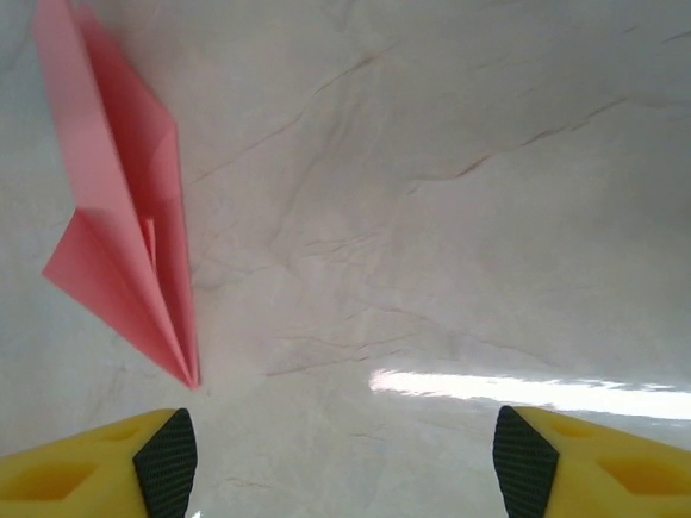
What's the z-distance of the paper plane at pixel (x=122, y=231) from the camera? Tell me briefly. Answer: The depth is 0.256 metres.
Could you tell me how far apart the paper plane at pixel (x=122, y=231) and pixel (x=99, y=419) really are? Tell me briefly. Answer: Looks like 0.149 metres.
Determine whether pixel (x=99, y=419) is located at a distance greater than 0.7 metres from the camera. (Y/N) Answer: N.
In this photo, does pixel (x=604, y=153) lie less than 0.2 metres from the point the shot was taken from? (Y/N) Answer: Y.
Tell me: pixel (x=263, y=461) or pixel (x=343, y=256), which is nearer the camera? Tell me briefly. Answer: pixel (x=343, y=256)
